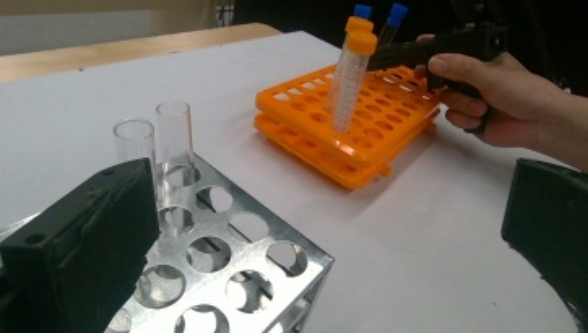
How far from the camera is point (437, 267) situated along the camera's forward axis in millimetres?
271

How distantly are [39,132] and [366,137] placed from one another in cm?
27.4

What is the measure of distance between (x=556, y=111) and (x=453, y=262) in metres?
0.17

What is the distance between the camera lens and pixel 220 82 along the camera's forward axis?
42.8 centimetres

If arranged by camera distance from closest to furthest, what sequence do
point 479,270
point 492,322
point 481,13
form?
point 492,322 < point 479,270 < point 481,13

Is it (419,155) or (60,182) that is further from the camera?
(419,155)

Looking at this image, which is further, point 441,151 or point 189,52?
point 189,52

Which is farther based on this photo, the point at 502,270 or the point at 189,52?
the point at 189,52

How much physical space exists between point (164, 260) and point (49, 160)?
19.4 cm

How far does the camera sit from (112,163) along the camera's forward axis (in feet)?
0.92

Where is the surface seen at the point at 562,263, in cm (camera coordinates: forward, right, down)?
(7.5, 5.7, 2.1)

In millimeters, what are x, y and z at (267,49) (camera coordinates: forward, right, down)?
(544, -42, -181)

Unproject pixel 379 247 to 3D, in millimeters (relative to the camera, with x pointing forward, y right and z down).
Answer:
(274, 66, 63)

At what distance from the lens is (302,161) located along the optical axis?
0.34 metres

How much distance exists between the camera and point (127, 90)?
1.215 feet

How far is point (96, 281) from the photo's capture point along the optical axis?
0.07 m

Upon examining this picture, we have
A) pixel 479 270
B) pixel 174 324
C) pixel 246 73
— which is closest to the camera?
pixel 174 324

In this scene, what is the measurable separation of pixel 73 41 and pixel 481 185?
172.6 centimetres

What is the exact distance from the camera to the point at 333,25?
51.80 inches

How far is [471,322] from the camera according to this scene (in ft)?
0.78

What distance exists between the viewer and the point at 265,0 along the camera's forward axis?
141.7 cm

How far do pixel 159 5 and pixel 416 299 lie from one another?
1.81 meters

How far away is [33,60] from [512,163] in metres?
0.59
